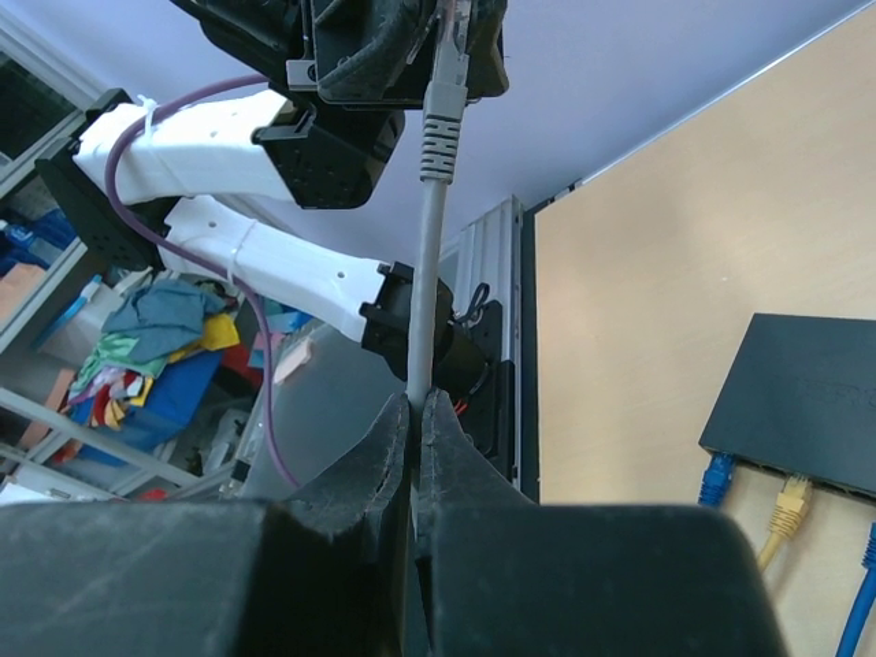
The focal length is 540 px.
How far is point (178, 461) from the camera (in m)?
2.396
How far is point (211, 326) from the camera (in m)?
2.031
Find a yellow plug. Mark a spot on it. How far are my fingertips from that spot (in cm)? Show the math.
Where the fingertips would meet: at (421, 402), depth: about 14.9 cm
Yellow plug: at (791, 503), depth: about 29.1 cm
Ahead = object depth - fingertip depth = 29.1 - 14.9 = 14.2 cm
Right of the fingertips: about 19.6 cm
Down from the fingertips: about 7.3 cm
Distance = sqrt(ahead^2 + right^2 + down^2) = sqrt(14.2^2 + 19.6^2 + 7.3^2) = 25.3 cm
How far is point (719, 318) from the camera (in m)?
0.402
